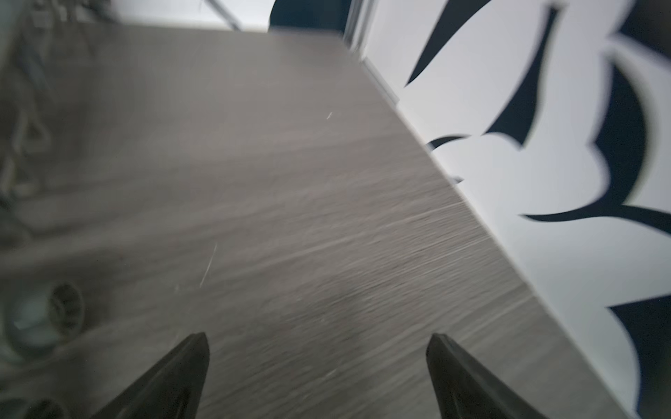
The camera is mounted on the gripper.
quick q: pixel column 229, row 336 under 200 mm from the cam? yes
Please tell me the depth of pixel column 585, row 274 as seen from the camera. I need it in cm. The depth is 21.9 cm.
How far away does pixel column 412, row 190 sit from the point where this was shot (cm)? Depth: 23.5 cm.
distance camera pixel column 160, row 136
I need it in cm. Maybe 19.9 cm.
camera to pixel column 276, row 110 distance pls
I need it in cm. It's roughly 25.3 cm from the lens.
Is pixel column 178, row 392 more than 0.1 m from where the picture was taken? no
